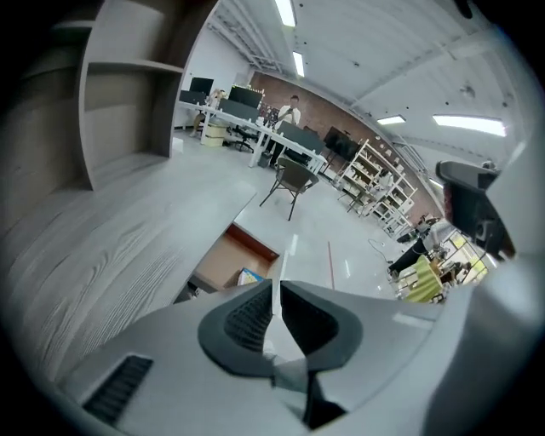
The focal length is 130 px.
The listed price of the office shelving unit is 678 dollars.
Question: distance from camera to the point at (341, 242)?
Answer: roughly 1.87 m

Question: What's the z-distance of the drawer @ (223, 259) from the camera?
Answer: roughly 0.35 m

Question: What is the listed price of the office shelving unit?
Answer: The listed price of the office shelving unit is 678 dollars.

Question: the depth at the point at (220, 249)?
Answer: roughly 0.36 m

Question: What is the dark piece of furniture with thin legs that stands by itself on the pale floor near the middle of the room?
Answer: A chair

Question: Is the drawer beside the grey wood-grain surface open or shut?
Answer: The drawer is open.

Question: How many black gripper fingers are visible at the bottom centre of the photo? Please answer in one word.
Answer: Two

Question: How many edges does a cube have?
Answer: A cube has twelve edges.

